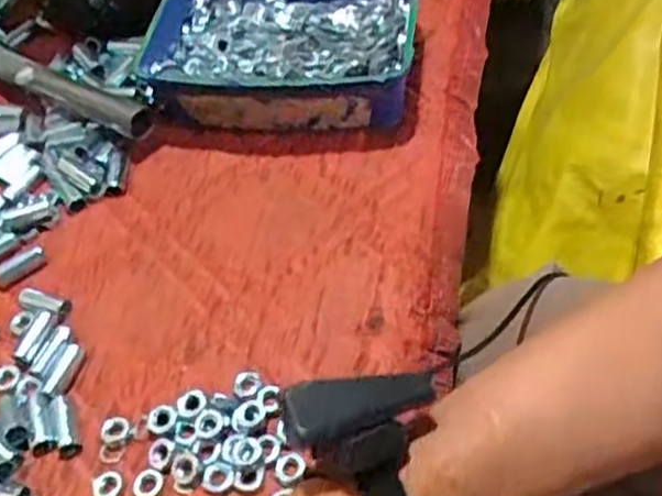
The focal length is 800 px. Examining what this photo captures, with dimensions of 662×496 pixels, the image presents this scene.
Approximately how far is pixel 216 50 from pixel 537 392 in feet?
1.257

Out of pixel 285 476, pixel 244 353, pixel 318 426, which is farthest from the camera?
pixel 244 353

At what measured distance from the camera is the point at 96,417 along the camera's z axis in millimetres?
497

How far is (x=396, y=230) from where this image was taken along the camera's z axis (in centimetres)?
54.7

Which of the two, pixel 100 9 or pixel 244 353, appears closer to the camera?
pixel 244 353

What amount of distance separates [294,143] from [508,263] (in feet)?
1.452

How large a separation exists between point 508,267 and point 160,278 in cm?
53.4

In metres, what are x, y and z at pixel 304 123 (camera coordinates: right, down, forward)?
(-0.020, -0.093, 0.595)

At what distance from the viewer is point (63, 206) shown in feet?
1.939

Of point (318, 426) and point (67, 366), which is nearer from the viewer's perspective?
point (318, 426)

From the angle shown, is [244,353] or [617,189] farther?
[617,189]

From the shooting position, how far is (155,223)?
0.585m

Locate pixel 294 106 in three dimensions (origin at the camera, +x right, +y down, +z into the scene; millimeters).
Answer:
(-27, -103, 578)

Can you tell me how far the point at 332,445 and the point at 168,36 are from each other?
379 millimetres

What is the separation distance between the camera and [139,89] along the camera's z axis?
2.064ft

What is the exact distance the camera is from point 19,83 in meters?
0.643

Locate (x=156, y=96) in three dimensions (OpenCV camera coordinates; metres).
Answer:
(-0.134, -0.117, 0.619)

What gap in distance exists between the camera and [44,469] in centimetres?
48.0

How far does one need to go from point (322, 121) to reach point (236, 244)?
0.367 ft

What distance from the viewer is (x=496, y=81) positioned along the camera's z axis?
136.3 cm

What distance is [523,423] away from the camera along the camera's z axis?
15.85 inches

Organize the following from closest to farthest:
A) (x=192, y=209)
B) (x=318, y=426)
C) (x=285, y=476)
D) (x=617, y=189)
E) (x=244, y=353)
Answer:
(x=318, y=426) → (x=285, y=476) → (x=244, y=353) → (x=192, y=209) → (x=617, y=189)

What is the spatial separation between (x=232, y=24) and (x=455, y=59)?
18.6 centimetres
